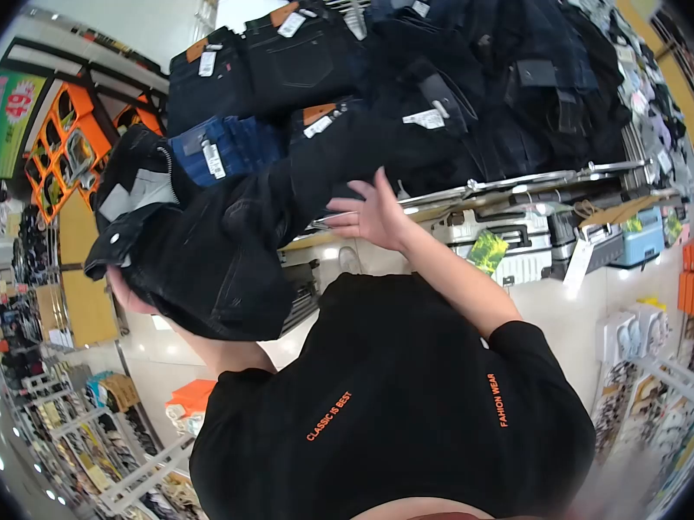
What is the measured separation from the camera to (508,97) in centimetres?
41.6

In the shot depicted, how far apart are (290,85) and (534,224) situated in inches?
33.29

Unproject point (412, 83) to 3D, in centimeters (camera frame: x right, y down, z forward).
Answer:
(14.7, -39.7, 49.1)

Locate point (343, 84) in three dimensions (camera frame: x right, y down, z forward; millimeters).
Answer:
(-10, -444, 570)

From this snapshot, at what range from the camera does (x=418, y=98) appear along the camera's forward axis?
516 mm

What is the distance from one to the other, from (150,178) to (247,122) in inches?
17.02

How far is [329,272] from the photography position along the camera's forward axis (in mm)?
1491

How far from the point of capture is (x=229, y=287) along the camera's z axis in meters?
0.253

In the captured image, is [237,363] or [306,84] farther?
[306,84]

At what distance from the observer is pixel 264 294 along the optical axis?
0.928 ft

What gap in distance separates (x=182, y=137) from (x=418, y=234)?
1.981 feet

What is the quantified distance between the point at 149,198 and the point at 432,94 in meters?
0.562

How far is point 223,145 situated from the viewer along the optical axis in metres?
0.524

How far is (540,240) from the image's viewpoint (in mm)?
727

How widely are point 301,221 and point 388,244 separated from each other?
191 mm

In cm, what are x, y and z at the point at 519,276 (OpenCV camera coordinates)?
(56.1, 5.3, 74.1)

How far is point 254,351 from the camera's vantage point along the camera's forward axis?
1.246ft

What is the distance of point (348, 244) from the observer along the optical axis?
1474 millimetres

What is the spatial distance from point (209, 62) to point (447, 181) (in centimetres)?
72.4
